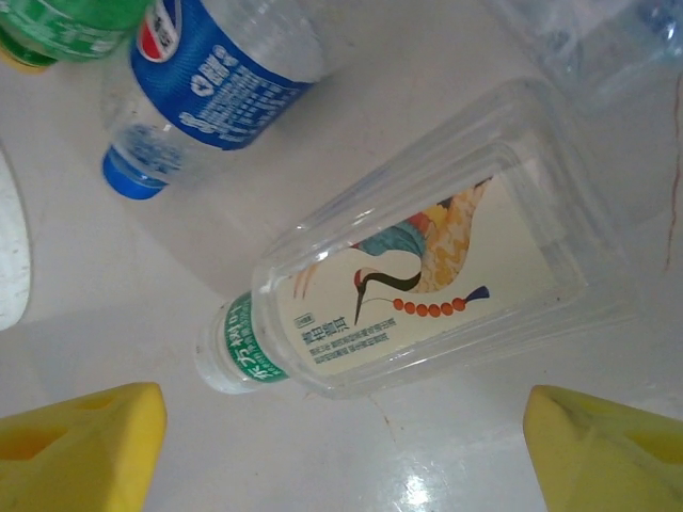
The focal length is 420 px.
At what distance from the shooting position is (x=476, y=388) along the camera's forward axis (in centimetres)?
16.1

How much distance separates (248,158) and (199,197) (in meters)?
0.042

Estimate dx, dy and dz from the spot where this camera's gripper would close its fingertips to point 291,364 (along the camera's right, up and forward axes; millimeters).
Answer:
(-16, 0, 36)

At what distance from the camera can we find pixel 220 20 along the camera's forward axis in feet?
0.396

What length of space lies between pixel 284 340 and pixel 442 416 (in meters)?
0.083

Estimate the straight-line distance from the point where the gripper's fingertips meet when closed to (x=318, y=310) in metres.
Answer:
0.031

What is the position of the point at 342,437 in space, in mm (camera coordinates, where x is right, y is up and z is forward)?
(1, -88, 203)

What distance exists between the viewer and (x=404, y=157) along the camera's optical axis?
15.8cm

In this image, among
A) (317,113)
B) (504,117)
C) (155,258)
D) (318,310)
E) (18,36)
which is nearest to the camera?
(504,117)

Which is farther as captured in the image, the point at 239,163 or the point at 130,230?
the point at 130,230

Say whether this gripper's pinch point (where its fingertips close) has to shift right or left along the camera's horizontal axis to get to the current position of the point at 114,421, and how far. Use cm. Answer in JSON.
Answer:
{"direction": "left", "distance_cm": 4.2}

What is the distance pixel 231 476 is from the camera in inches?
10.17

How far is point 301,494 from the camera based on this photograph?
0.227 metres

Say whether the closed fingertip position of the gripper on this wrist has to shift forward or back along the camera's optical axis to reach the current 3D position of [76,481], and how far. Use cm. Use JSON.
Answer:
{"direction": "back", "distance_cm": 2.9}

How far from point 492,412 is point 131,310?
23.3 centimetres

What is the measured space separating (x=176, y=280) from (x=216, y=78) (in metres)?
0.147

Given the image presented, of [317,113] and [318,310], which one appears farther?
[317,113]

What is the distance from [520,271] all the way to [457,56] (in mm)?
90

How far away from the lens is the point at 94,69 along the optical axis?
249 millimetres

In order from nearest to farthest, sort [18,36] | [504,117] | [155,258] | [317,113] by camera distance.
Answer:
[504,117]
[317,113]
[18,36]
[155,258]

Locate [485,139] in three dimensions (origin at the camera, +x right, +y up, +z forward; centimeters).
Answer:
(3.0, 2.4, 8.6)

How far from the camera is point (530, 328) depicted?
90 millimetres

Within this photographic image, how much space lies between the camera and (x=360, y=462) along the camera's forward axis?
20.0 centimetres

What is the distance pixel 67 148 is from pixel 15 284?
141 millimetres

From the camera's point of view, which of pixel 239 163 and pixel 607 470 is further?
pixel 239 163

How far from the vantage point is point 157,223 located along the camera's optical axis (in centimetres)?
24.6

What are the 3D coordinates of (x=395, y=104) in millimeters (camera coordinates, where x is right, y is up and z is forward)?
(21, 57, 156)
